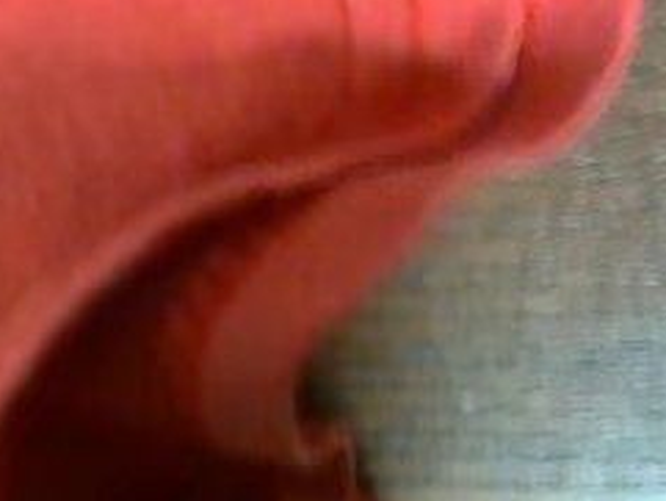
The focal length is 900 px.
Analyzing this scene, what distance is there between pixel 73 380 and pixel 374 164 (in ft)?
0.122

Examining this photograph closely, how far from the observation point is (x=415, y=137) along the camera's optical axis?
91 mm

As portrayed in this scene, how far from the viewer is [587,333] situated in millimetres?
101

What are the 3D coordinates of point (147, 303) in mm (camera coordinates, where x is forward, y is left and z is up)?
(89, 19, -5)

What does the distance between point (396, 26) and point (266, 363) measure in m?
0.036

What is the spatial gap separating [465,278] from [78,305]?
4.1 centimetres

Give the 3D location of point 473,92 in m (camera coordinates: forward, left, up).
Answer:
(0.091, -0.013, 0.015)

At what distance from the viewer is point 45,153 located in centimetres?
9.0

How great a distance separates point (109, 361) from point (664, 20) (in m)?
0.065

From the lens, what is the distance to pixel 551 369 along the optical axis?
0.101 m

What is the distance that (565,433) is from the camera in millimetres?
102

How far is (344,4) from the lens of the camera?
0.088 meters

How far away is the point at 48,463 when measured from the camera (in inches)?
3.57

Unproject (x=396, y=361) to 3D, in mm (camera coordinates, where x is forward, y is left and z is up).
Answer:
(100, -6, -12)

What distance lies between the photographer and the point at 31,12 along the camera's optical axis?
0.284 feet

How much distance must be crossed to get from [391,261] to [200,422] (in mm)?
26

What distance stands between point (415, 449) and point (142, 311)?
1.35 inches

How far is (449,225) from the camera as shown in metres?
0.097
